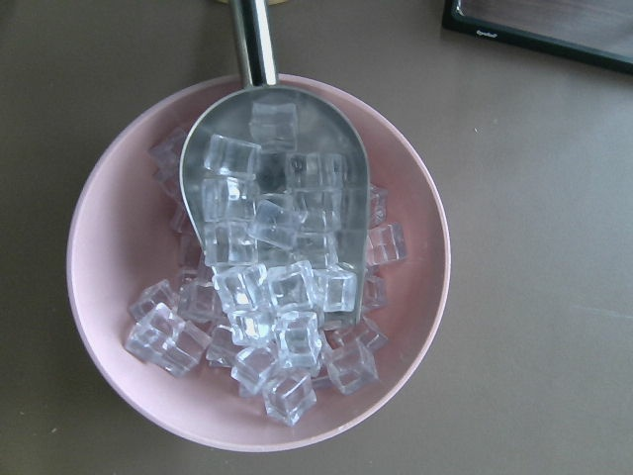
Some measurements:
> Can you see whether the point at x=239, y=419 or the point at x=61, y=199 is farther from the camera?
It's the point at x=61, y=199.
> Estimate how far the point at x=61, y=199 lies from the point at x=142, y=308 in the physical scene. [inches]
Roughly 4.4 inches in a straight line.
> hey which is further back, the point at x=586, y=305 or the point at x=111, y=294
I think the point at x=586, y=305.
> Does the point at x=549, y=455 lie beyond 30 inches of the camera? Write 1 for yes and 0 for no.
0
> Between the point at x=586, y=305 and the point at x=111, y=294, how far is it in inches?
Approximately 13.9 inches.
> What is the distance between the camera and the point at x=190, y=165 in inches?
Depth: 9.5 inches.
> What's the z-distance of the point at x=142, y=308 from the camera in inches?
The depth is 10.7 inches.
